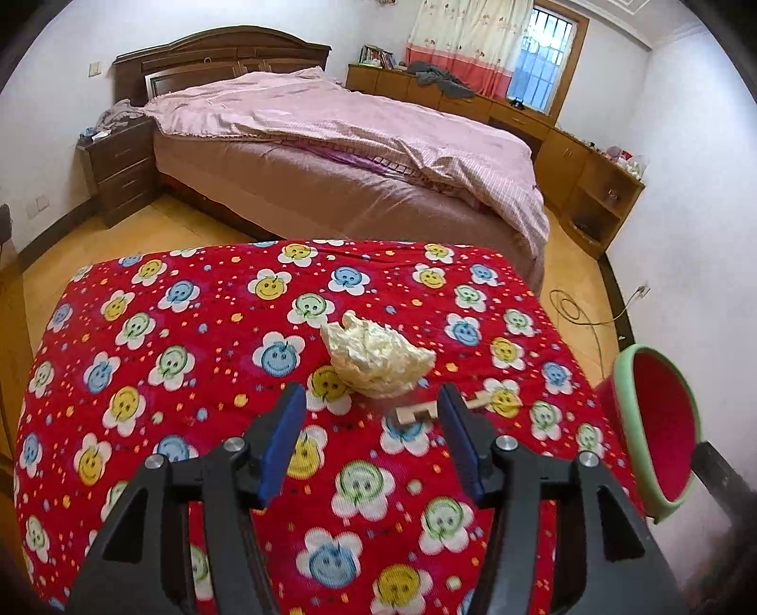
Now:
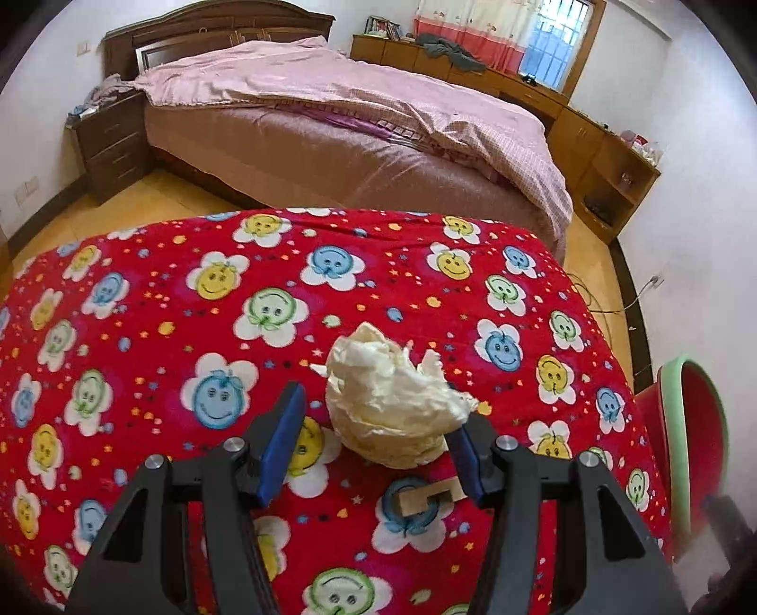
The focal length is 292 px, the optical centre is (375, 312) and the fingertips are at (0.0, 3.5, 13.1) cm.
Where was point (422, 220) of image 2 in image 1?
[409, 247]
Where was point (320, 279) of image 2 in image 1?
[341, 288]
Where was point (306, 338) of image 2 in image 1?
[334, 323]
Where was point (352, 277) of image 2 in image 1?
[361, 287]
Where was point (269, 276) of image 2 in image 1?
[307, 286]
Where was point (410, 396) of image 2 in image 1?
[402, 355]
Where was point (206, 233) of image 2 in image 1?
[255, 255]
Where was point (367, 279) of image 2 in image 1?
[372, 288]
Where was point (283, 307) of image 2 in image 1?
[318, 305]
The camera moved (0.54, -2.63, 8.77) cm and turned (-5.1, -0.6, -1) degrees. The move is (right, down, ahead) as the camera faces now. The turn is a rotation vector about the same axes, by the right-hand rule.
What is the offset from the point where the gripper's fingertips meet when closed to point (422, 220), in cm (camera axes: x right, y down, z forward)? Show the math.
In image 1: (409, 247)
Lens distortion: small
With the camera's turn undone = (409, 247) rotated by (5.1, 0.6, 1) degrees = (414, 220)
Shift in x = 414 - 422 = -8 px, too small to triangulate
Depth by eye: about 23.0 cm
Right of the camera: about 3.9 cm
Down from the camera: about -7.6 cm
Offset = (right, down, depth) - fingertips = (3.9, -7.6, 23.0) - (0.0, 3.5, 13.1) = (3.9, -11.1, 9.9) cm
Would closing now pinch that exact spot? no
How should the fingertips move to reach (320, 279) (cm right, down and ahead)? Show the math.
In image 1: (341, 288)
Lens distortion: small
With the camera's turn undone = (341, 288) rotated by (5.1, 0.6, 1) degrees = (344, 261)
Shift in x = 344 - 320 = 24 px
Pixels from centre = 344 - 375 = -31 px
Depth = (focal length * move right - pixels from centre * move ahead) / shift = (292 * 0.54 - (-31) * 8.77) / 24 = (157.68 - (-271.87)) / 24 = 429.55 / 24 = 17.9 cm
Right of the camera = (x - centre x) * depth / focal length = (320 - 375) * 17.9 / 292 = -3.4 cm
Down from the camera = (y - centre y) * depth / focal length = (279 - 312) * 17.9 / 292 = -2.0 cm
Offset = (right, down, depth) - fingertips = (-3.4, -2.0, 17.9) - (0.0, 3.5, 13.1) = (-3.4, -5.5, 4.8) cm
Would closing now pinch that exact spot? no
